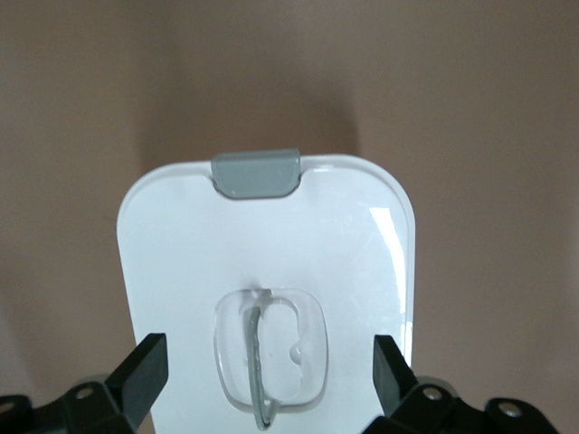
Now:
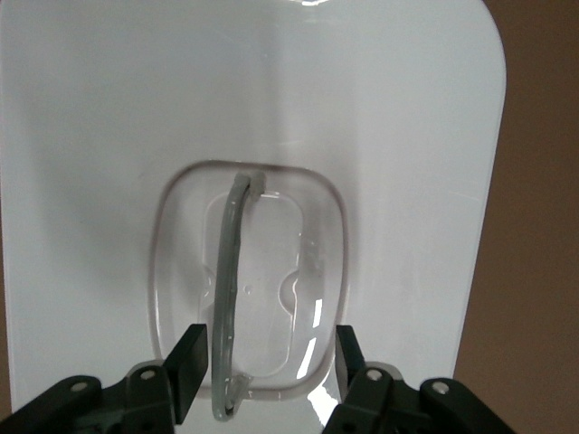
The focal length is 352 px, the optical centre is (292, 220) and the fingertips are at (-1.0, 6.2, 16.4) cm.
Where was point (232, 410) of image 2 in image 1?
[269, 423]
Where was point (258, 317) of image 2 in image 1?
[279, 368]
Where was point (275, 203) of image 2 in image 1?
[280, 306]
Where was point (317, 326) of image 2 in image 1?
[316, 370]
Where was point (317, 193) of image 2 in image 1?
[304, 297]
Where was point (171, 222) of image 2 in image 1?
[222, 325]
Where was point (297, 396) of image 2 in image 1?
[309, 409]
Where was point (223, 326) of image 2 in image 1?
[254, 375]
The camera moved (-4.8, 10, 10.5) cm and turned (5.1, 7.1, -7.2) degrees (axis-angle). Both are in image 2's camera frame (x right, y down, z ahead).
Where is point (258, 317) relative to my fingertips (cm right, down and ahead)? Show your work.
In image 1: (279, 368)
Lens distortion: small
Corrected for the turn = (279, 368) rotated by (-5.1, -7.1, 7.2) degrees = (212, 403)
Shift in y = 403 - 317 = 86 px
Pixels from centre = 403 - 220 = 183 px
Depth = (focal length · move down - pixels from centre · move ahead) / shift = (352 · 10 - 183 · 10.5) / 86 = (3520 - 1921.5) / 86 = 1598.5 / 86 = 18.6 cm
Right of the camera = (x - centre x) · depth / focal length = (258 - 292) · 18.6 / 352 = -1.8 cm
Down from the camera = (y - centre y) · depth / focal length = (317 - 220) · 18.6 / 352 = 5.1 cm
From the fingertips = (right, down, depth) - fingertips = (-1.8, 5.1, 18.6) - (-1.0, 6.2, 16.4) = (-0.8, -1.1, 2.2) cm
Between the fingers? no
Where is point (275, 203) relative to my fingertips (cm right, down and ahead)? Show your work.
In image 1: (280, 306)
Lens distortion: small
Corrected for the turn = (280, 306) rotated by (-5.1, -7.1, 7.2) degrees = (222, 336)
Shift in y = 336 - 203 = 133 px
Pixels from centre = 336 - 220 = 116 px
Depth = (focal length · move down - pixels from centre · move ahead) / shift = (352 · 10 - 116 · 10.5) / 133 = (3520 - 1218) / 133 = 2302 / 133 = 17.3 cm
Right of the camera = (x - centre x) · depth / focal length = (275 - 292) · 17.3 / 352 = -0.8 cm
Down from the camera = (y - centre y) · depth / focal length = (203 - 220) · 17.3 / 352 = -0.8 cm
From the fingertips = (right, down, depth) - fingertips = (-0.8, -0.8, 17.3) - (-1.0, 6.2, 16.4) = (0.2, -7.0, 0.9) cm
Between the fingers? no
